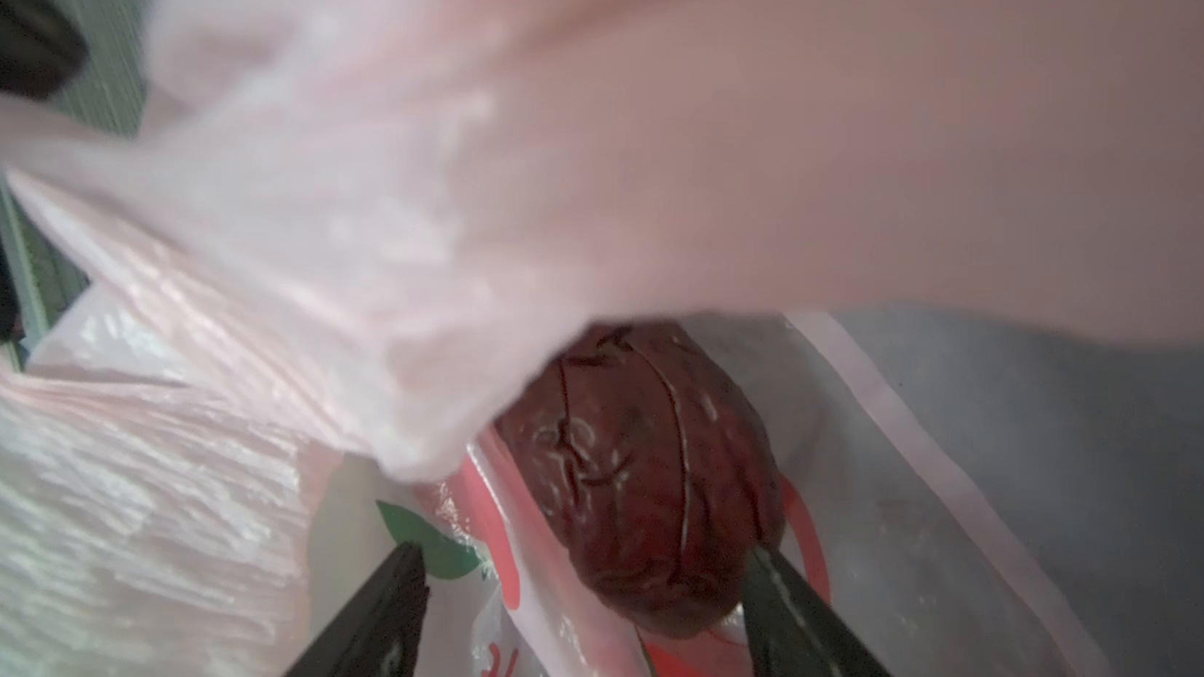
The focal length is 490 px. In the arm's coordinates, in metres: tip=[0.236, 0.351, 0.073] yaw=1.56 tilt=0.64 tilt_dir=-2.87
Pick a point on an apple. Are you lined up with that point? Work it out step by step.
Apple: pixel (646, 481)
Spot straight below the gripper: (604, 556)
Gap right in the picture: about 0.008 m
Gap up in the picture: about 0.014 m
Picture right, in the arm's axes = (cos(yaw), sin(yaw)) = (cos(1.56), sin(1.56)) = (0.011, 1.000)
Picture up, in the arm's axes = (-sin(yaw), cos(yaw)) = (-1.000, 0.011)
Move = gap right * picture right + gap up * picture up = 0.008 * (0.011, 1.000) + 0.014 * (-1.000, 0.011) = (-0.014, 0.008) m
Goal = tip + move = (0.236, 0.351) + (-0.014, 0.008) = (0.222, 0.359) m
Length of the move = sqrt((-0.014)^2 + 0.008^2) = 0.016 m
Lined up (within 0.02 m)? 0.016 < 0.02, so yes
